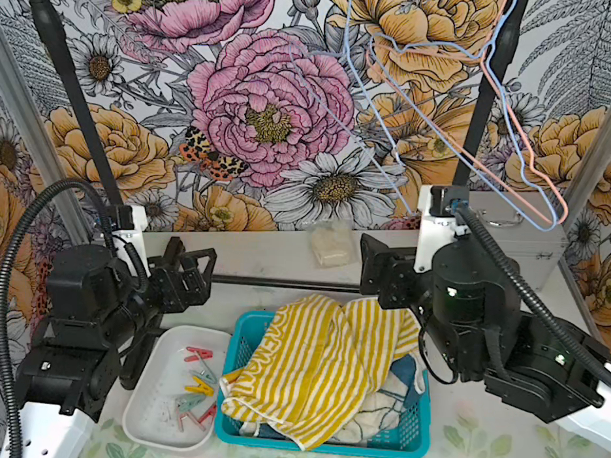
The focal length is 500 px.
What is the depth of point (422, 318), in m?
0.51
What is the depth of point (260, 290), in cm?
113.0
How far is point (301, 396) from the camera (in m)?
0.81
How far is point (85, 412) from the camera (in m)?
0.48
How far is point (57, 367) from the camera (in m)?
0.48
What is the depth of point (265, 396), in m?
0.82
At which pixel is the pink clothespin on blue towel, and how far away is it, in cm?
(188, 413), 92.1 cm
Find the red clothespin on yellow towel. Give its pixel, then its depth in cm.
(206, 418), 91.9 cm
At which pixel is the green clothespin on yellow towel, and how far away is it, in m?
(183, 403), 0.927 m
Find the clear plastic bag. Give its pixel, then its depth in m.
(331, 241), 1.230 m
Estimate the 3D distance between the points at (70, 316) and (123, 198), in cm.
72.9
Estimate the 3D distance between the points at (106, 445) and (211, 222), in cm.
58.4
